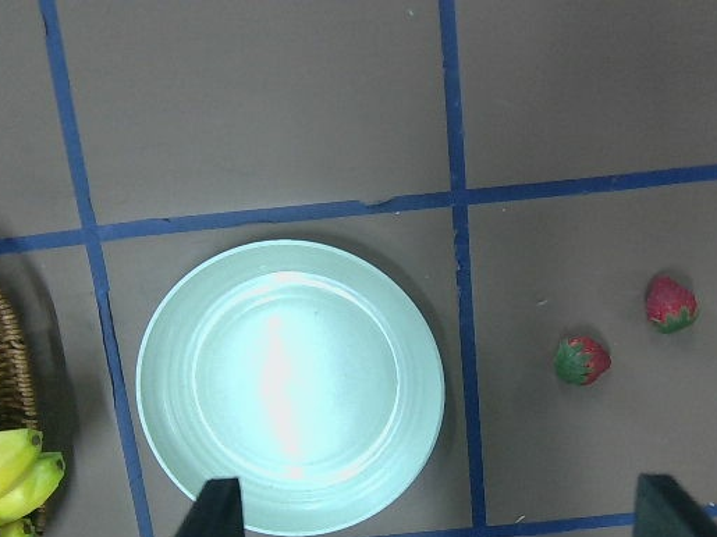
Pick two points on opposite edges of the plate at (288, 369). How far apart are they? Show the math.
Physical size ~ 19.8 cm
Opposite edges: (153, 314), (427, 457)
Apparent size = sqrt((427 - 153)**2 + (457 - 314)**2) = 309 px
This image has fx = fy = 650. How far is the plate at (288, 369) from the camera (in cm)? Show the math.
Distance from the camera = focal length * physical size / apparent size = 650 * 19.8 / 309 = 41.7 cm
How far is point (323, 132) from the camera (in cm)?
40.7
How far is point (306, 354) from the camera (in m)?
0.43
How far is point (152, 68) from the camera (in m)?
0.40
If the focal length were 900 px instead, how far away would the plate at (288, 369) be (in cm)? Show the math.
Distance from the camera = focal length * physical size / apparent size = 900 * 19.8 / 309 = 57.7 cm
